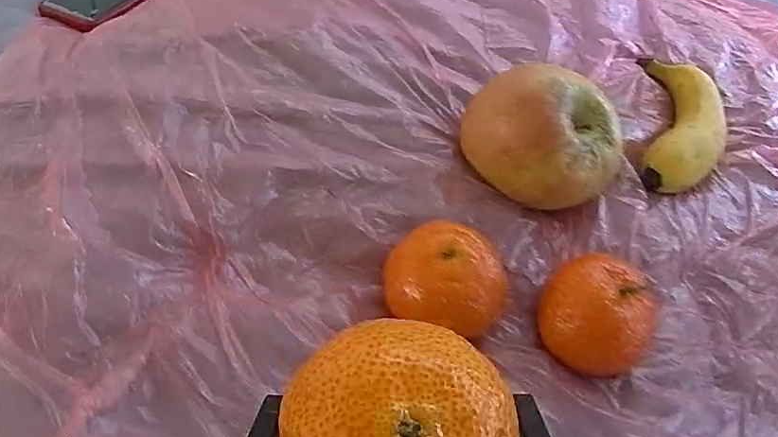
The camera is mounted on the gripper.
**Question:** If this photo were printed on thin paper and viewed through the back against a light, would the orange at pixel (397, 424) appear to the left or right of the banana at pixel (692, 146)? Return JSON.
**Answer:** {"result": "right"}

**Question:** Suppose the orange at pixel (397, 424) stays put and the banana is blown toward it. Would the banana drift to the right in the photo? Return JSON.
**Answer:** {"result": "no"}

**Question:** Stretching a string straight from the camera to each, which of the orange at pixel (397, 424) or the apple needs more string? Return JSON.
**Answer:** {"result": "the apple"}

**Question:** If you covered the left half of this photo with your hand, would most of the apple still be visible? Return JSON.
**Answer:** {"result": "yes"}

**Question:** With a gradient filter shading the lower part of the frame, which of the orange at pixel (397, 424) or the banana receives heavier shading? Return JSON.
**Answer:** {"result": "the orange"}

